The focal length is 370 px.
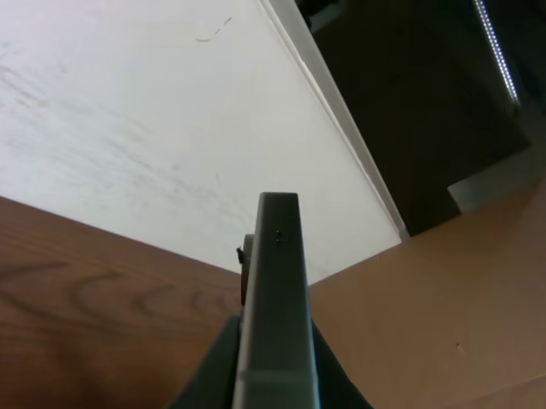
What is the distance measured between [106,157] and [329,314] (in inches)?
32.93

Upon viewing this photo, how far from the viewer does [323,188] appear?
25.21 inches

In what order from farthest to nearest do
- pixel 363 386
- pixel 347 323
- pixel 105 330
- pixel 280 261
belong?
pixel 347 323, pixel 363 386, pixel 105 330, pixel 280 261

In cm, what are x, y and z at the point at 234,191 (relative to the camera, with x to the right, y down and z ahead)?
(-5.7, -2.0, 55.9)

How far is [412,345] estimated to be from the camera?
0.937 metres

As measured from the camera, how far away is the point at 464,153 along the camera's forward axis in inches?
31.39

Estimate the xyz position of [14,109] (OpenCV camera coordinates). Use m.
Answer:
(-0.234, -0.086, 0.330)

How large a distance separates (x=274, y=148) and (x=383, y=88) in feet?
0.621

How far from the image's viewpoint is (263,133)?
1.525ft

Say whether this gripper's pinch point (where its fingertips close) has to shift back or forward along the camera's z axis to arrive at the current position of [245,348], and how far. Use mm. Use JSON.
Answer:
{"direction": "back", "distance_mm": 29}

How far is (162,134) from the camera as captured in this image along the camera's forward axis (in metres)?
0.413

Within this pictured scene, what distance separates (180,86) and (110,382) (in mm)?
346

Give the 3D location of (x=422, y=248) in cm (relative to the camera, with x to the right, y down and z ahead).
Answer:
(40.7, 11.9, 100.6)

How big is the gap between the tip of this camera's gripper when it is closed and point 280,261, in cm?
2.3

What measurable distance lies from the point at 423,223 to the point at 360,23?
69.6 cm

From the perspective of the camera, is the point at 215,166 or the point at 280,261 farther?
the point at 215,166

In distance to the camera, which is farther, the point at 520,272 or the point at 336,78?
the point at 520,272

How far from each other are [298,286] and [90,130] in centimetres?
36.5

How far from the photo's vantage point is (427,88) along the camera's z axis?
0.573 metres

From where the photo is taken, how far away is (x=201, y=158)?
0.469 meters

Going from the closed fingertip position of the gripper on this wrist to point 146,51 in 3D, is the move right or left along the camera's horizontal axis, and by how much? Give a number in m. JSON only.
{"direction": "left", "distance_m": 0.111}

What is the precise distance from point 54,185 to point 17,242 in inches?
2.89

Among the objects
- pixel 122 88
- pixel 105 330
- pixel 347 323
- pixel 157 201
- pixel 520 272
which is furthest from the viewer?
pixel 347 323

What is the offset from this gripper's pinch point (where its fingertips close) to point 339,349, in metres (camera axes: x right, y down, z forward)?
(0.187, 0.370, 0.931)

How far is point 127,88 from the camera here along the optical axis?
34.9 cm

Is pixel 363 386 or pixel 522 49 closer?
pixel 522 49

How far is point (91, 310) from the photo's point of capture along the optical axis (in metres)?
0.452
